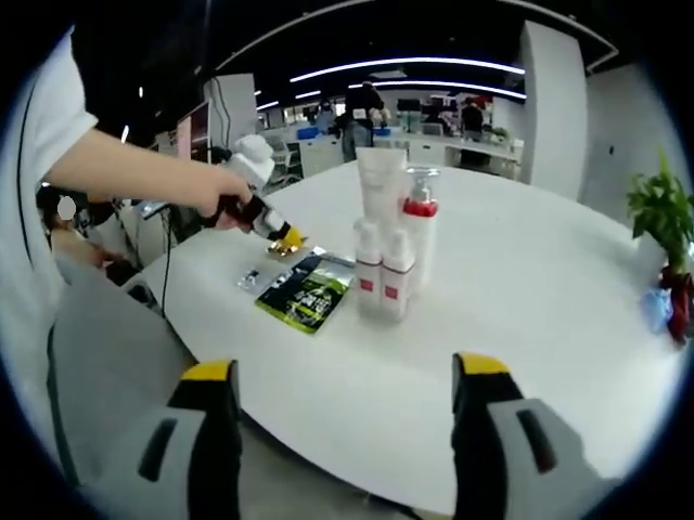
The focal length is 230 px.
**Question:** Tell which is farther away: the surface at <294, 311> or the surface at <395, 120>. Reply in plain English.
**Answer:** Comparing the surface at <294, 311> with the surface at <395, 120>, the object at greater depth is the surface at <395, 120>.

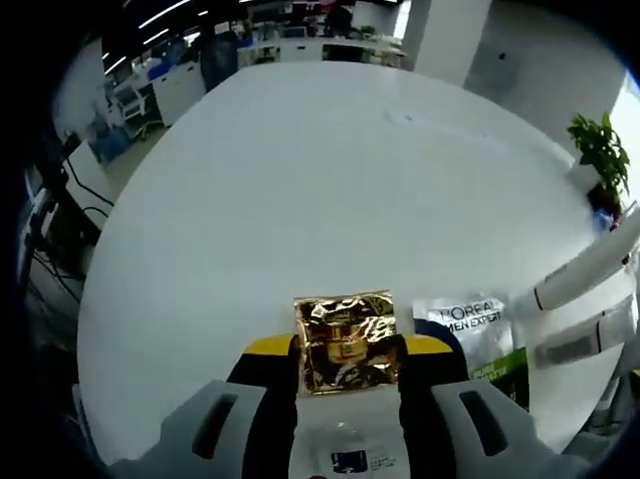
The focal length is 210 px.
**Question:** Tell which is farther away: the surface at <397, 303> or the surface at <450, 238>. Reply in plain English.
**Answer:** Comparing the surface at <397, 303> with the surface at <450, 238>, the object at greater depth is the surface at <450, 238>.

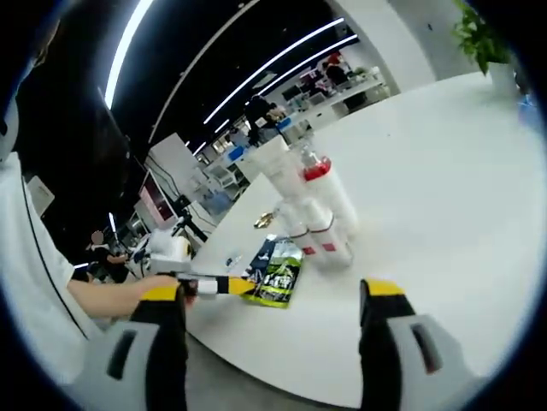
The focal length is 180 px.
**Question:** Tell which is farther away: the surface at <297, 201> or the surface at <364, 187>. Reply in plain English.
**Answer:** Comparing the surface at <297, 201> with the surface at <364, 187>, the object at greater depth is the surface at <364, 187>.

